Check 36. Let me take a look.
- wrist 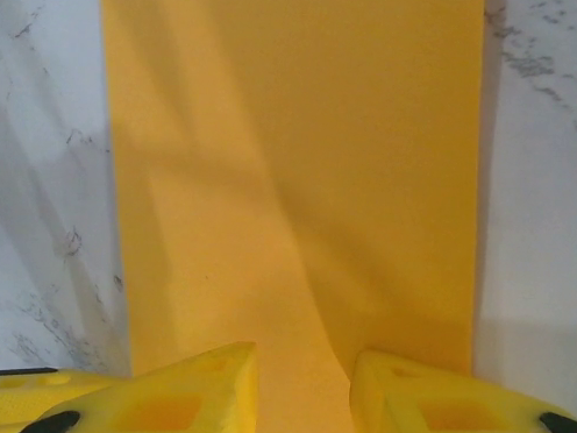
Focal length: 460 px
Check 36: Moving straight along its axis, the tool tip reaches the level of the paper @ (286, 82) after two centimetres.
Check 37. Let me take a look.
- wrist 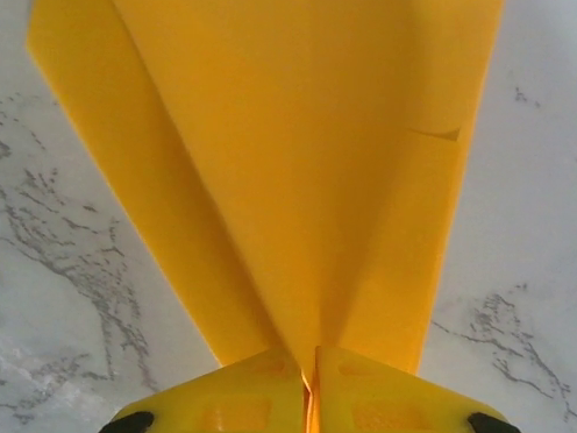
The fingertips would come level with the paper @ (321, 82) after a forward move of three centimetres.
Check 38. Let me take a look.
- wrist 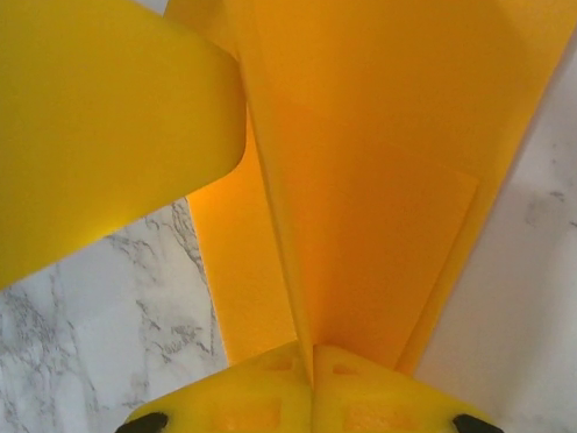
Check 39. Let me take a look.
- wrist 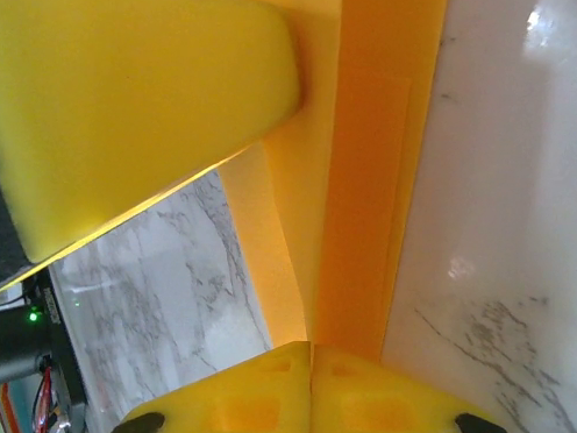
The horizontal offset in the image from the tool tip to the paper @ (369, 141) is one centimetre to the right.
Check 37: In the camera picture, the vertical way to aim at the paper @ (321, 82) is up.
